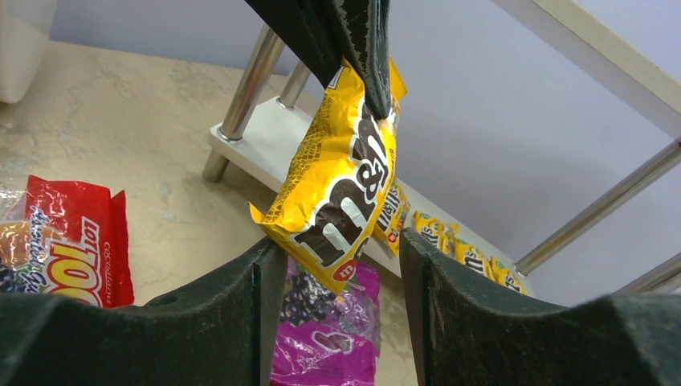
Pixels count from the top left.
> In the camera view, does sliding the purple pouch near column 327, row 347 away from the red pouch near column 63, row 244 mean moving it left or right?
Right.
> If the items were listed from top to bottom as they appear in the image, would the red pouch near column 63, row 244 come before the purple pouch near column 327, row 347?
Yes.
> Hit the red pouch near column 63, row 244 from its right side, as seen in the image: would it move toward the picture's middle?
No.
